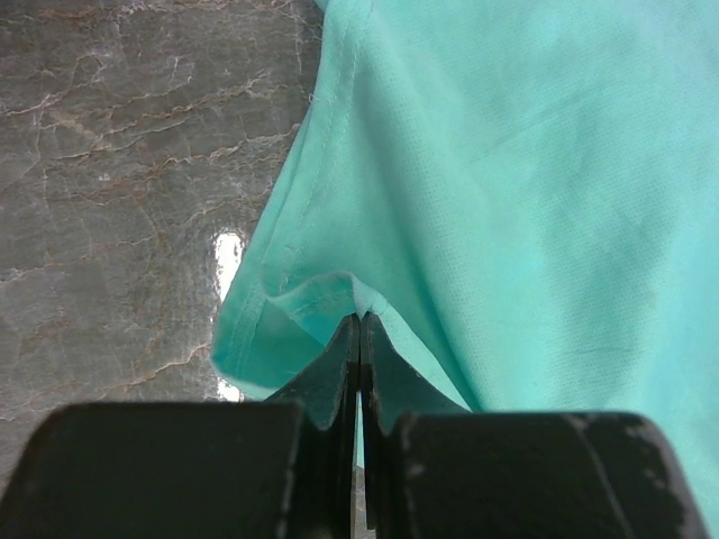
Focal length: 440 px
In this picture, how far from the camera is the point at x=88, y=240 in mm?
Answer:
184 millimeters
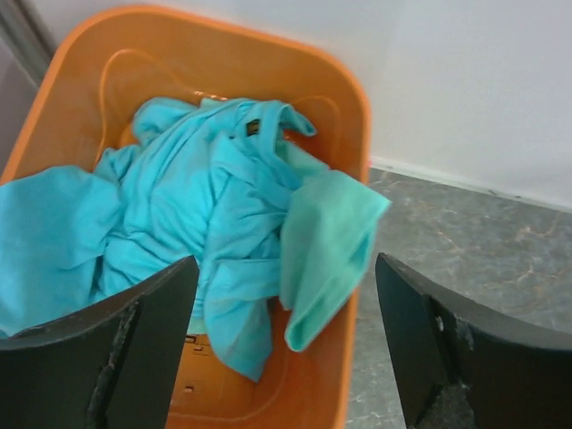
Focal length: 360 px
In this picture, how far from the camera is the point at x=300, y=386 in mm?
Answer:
347 millimeters
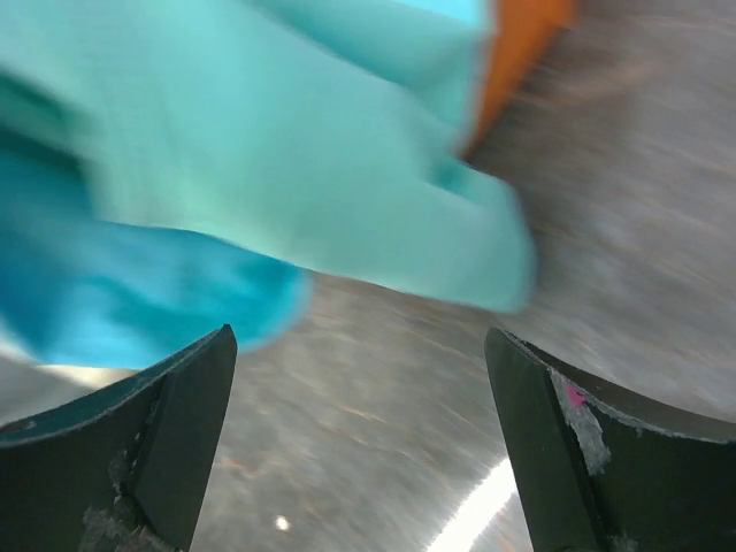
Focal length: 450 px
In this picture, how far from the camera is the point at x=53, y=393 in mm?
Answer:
467 millimeters
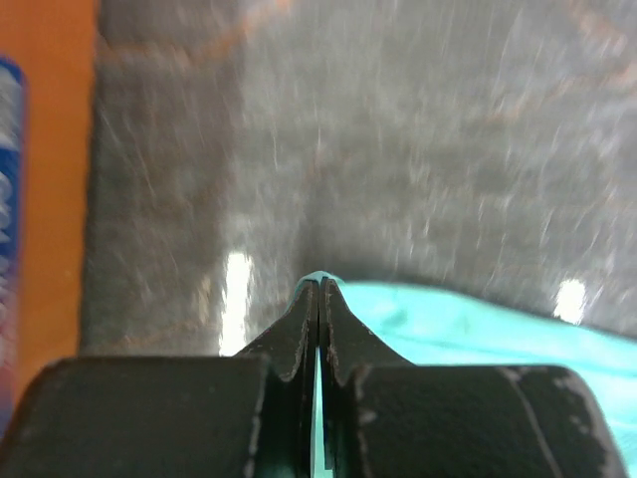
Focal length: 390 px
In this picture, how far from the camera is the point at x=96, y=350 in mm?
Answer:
181 millimeters
